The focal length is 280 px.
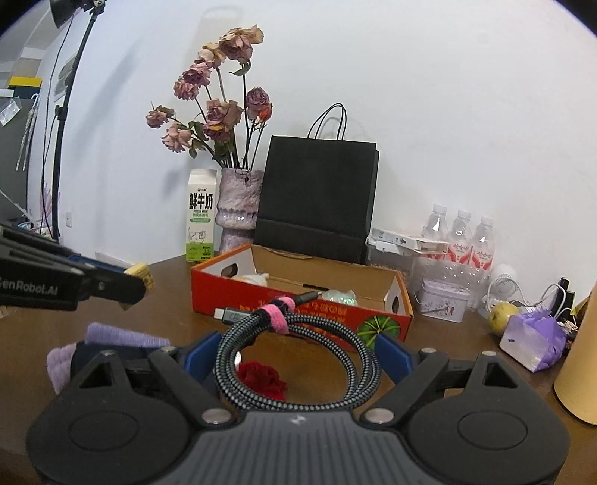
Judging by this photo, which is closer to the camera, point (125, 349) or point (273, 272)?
point (125, 349)

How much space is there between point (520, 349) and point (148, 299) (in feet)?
2.135

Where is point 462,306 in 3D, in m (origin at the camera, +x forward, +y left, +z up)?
(0.487, -0.329, -0.074)

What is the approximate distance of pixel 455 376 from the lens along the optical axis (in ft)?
0.258

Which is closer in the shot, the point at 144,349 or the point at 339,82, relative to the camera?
the point at 144,349

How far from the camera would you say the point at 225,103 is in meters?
0.495

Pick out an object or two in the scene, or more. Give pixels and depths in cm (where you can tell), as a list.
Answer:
- coiled grey braided cable (358, 358)
- pink strap (276, 311): 15.4 cm
- block (141, 278): 16.4 cm
- box (209, 294): 39.7 cm

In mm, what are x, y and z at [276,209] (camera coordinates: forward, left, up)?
(612, 52, 133)

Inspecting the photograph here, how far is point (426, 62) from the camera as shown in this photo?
0.496 meters

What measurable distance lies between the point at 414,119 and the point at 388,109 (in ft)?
0.224

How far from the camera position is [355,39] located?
0.539 metres

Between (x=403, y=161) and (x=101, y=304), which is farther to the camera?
(x=403, y=161)

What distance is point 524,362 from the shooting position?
0.332 m

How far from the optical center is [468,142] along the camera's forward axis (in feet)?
1.698

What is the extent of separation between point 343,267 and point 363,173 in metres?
0.196

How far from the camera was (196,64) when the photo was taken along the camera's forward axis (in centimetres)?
44.5

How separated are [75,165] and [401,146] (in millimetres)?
1565

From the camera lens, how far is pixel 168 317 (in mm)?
386
